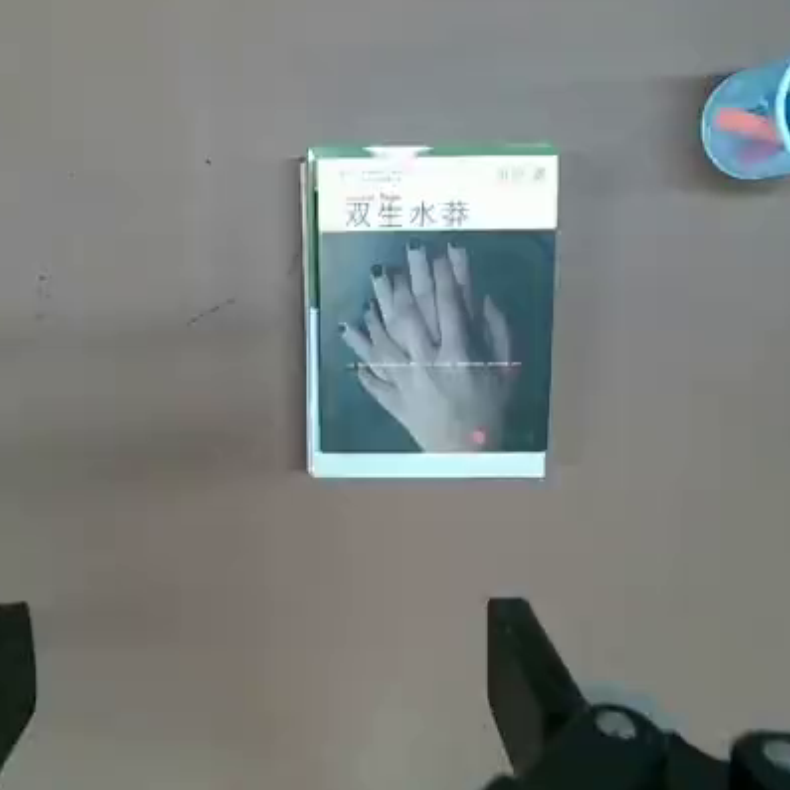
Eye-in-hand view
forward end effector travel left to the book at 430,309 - 39.7 cm
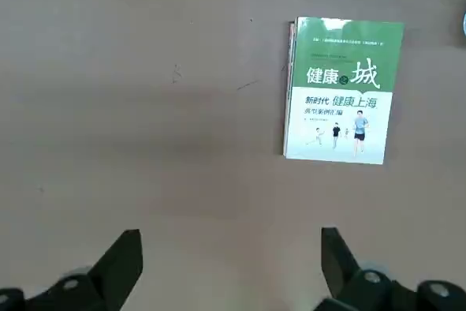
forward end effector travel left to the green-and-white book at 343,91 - 37.0 cm
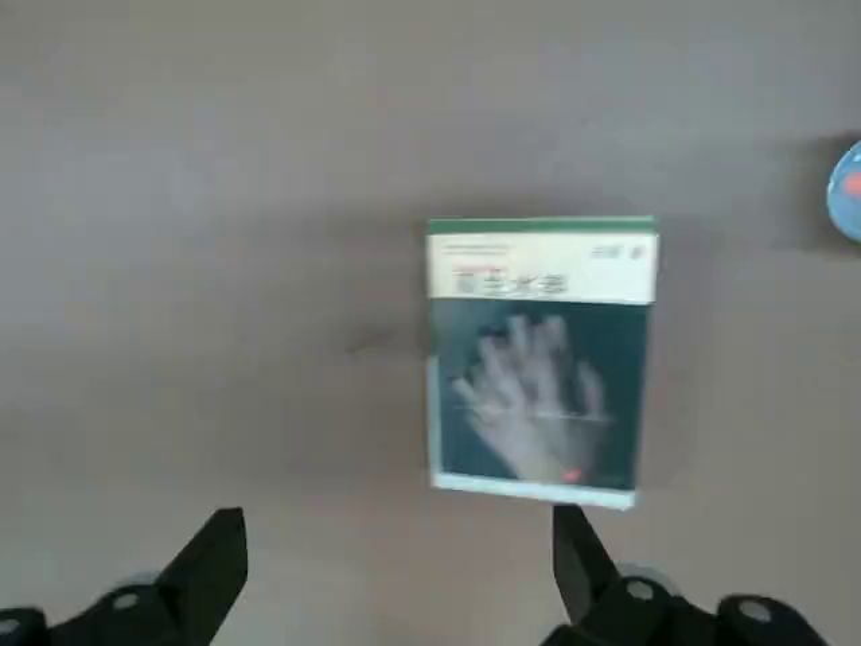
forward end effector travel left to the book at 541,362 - 26.3 cm
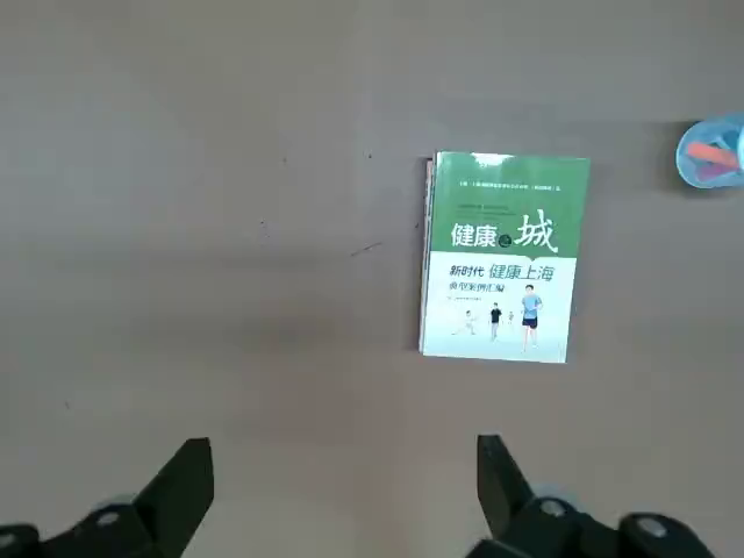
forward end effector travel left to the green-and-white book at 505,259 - 37.6 cm
